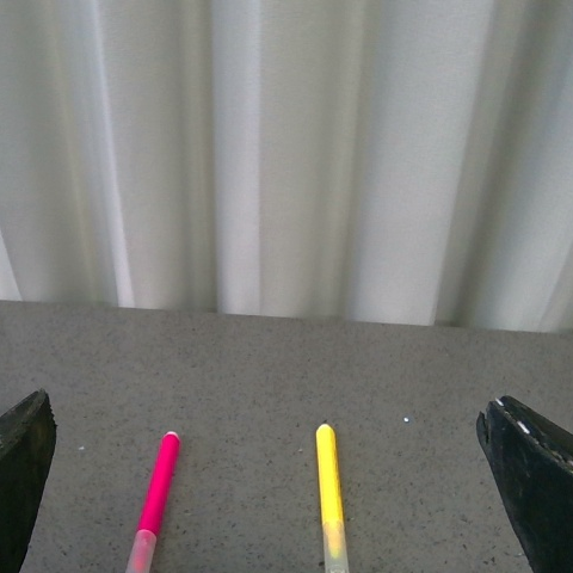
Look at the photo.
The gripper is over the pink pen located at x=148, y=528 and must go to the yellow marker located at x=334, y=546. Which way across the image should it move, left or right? right
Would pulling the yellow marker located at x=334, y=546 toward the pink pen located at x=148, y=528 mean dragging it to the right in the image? no
